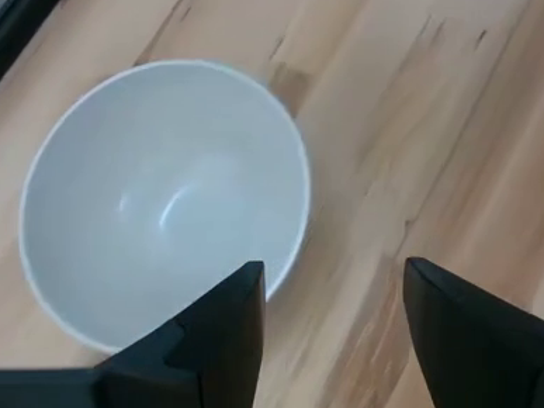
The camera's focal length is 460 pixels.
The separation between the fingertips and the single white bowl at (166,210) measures 19.8 cm.
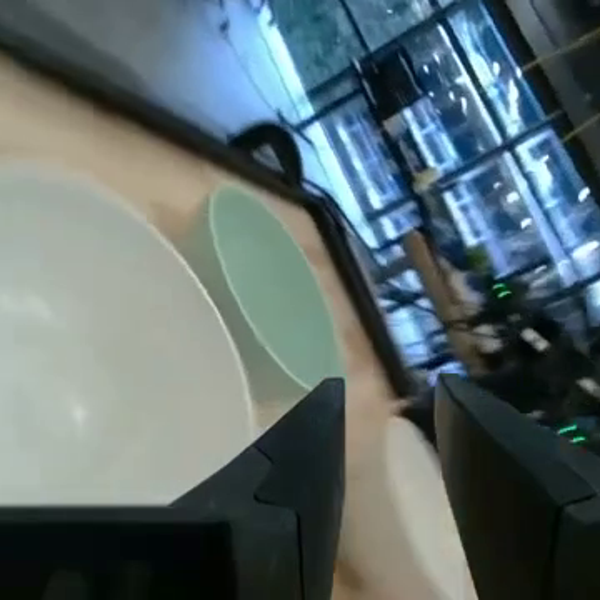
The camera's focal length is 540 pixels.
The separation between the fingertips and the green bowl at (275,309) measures 31.4 cm.
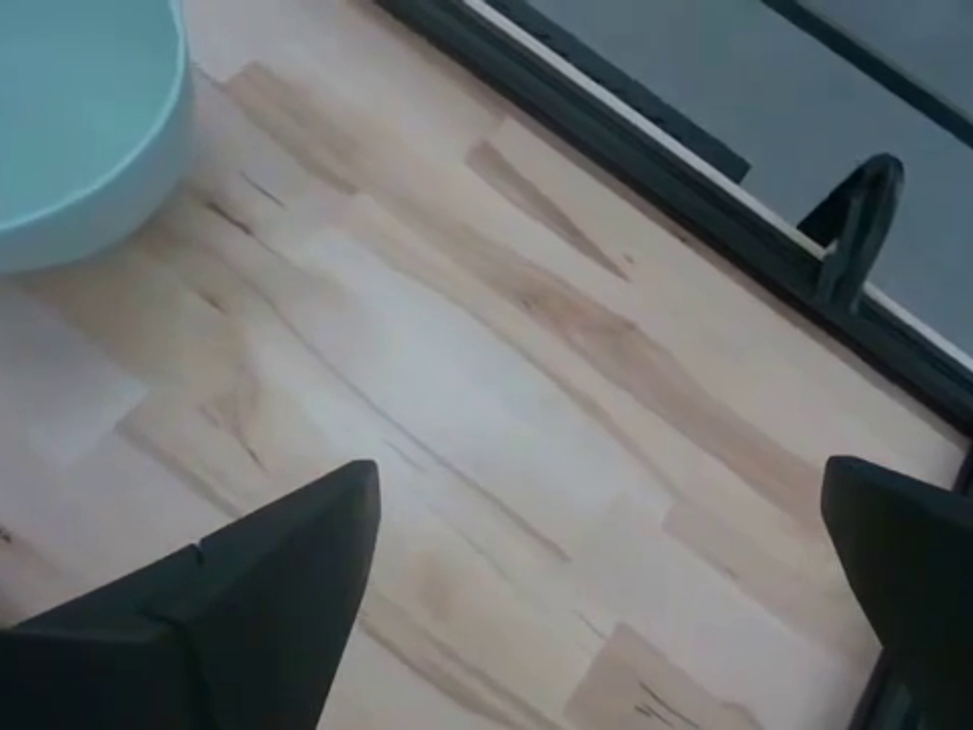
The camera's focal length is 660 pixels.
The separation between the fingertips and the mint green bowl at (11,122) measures 34.0 cm.
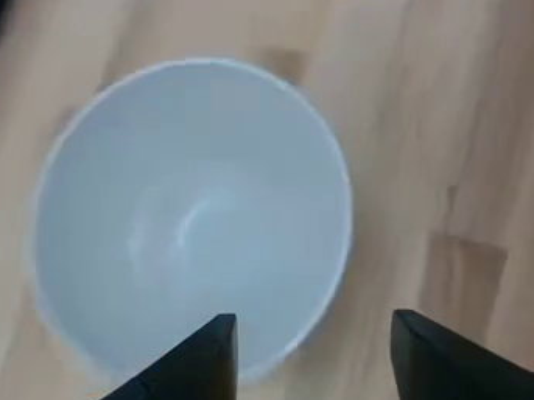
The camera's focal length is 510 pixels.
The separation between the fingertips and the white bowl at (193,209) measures 18.6 cm.
